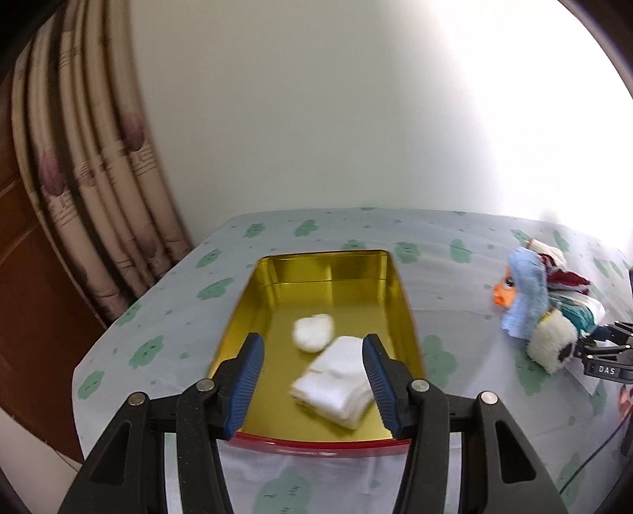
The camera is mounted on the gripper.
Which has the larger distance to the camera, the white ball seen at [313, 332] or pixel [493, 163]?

Pixel [493, 163]

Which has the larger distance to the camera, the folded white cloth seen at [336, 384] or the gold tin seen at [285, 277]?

The gold tin

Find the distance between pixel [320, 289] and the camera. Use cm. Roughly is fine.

Roughly 34 cm

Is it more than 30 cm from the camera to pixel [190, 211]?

Yes

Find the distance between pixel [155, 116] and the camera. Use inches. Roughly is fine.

Roughly 20 in

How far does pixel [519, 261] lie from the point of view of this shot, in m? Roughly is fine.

Roughly 0.20 m

